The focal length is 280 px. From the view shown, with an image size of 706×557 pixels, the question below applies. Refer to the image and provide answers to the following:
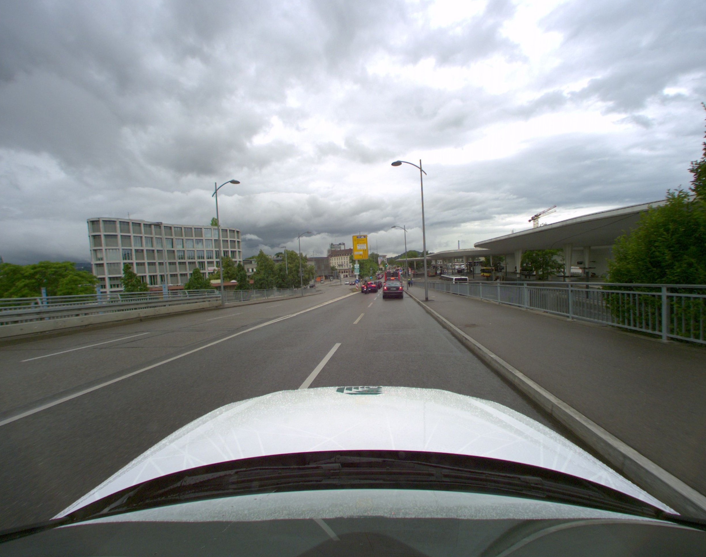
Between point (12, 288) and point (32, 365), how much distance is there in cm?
6555

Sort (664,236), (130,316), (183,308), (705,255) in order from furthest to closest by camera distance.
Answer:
(183,308)
(130,316)
(664,236)
(705,255)

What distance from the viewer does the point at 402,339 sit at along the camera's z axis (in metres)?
7.05

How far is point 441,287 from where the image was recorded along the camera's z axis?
2648 cm

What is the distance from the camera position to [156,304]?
13.6 metres

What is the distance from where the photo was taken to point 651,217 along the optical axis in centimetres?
483

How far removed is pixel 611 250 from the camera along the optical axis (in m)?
5.99

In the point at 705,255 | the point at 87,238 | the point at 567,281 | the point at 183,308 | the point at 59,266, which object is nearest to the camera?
the point at 705,255

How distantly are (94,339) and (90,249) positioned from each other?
8751 centimetres

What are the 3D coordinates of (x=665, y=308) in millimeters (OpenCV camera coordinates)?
(5424, 521, 4782)

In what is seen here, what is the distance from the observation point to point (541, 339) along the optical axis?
18.3 ft

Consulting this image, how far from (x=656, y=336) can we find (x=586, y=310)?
1868mm

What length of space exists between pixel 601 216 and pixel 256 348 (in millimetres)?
16156

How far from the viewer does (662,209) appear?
15.7 ft

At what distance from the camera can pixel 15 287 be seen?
4230 centimetres

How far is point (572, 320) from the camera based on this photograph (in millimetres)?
7112

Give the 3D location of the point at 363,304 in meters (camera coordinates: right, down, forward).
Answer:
(0.63, 1.57, 16.68)

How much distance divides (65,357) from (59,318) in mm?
7942

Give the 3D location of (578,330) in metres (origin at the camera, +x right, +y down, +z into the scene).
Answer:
(4.89, 1.11, 5.98)

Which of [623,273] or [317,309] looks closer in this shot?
[623,273]

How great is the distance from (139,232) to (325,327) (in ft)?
301

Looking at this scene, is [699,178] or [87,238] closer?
[699,178]

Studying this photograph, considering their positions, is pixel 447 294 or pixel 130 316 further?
pixel 447 294
